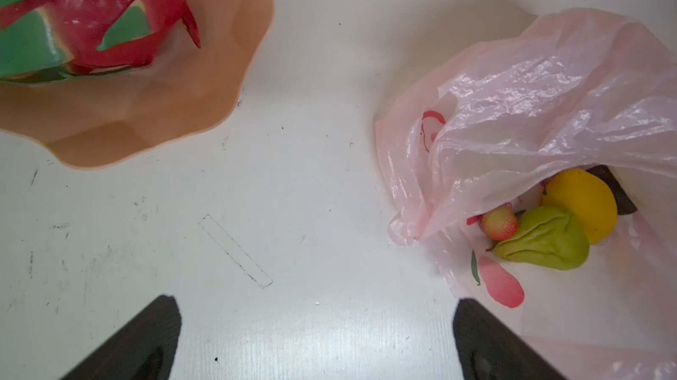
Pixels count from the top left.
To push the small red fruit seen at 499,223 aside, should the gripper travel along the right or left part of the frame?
Right
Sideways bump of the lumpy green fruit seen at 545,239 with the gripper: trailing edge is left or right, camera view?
Left
